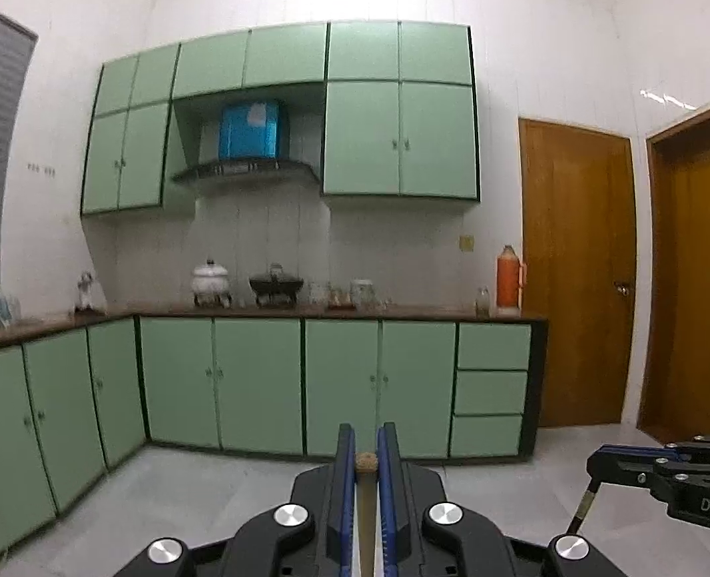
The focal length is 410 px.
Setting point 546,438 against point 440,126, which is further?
point 546,438

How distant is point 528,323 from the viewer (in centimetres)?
187.4

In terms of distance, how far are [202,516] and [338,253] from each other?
5.390 feet

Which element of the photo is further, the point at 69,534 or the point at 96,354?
the point at 96,354

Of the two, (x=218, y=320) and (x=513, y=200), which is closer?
(x=218, y=320)

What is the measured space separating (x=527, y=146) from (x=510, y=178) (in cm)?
26.3

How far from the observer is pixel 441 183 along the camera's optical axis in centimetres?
198.0

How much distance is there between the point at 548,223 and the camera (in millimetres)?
2395

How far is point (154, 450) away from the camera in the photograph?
1.994 metres

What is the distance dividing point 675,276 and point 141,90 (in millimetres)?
3683

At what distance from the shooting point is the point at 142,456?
1903 mm

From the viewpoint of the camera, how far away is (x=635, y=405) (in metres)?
2.314

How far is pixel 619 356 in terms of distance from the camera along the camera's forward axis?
7.857ft

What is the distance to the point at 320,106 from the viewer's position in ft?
7.650

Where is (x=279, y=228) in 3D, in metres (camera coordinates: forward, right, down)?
(2.497, -0.468, -0.374)

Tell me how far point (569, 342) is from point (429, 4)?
255.8 centimetres

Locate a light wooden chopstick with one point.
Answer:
(366, 530)

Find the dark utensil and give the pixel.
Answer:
[581, 508]

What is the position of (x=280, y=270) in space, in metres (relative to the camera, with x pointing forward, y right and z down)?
(2.212, -0.409, -0.103)
